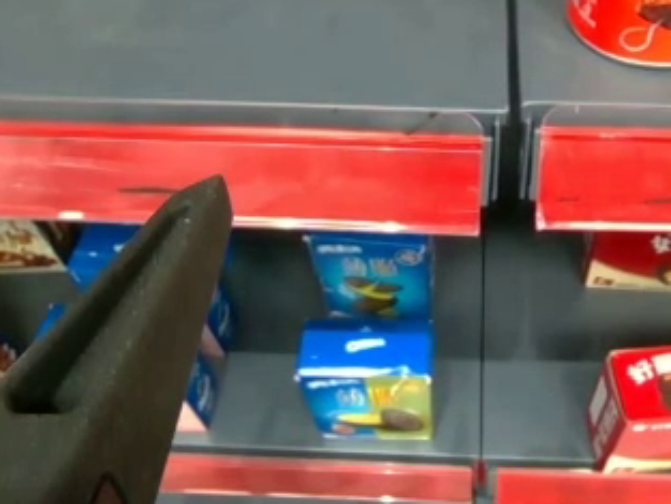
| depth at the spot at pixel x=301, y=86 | 264 mm. |
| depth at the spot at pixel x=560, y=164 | 237 mm. |
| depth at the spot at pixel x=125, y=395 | 88 mm. |
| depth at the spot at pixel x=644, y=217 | 240 mm. |
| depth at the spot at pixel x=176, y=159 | 270 mm. |
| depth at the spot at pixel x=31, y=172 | 286 mm. |
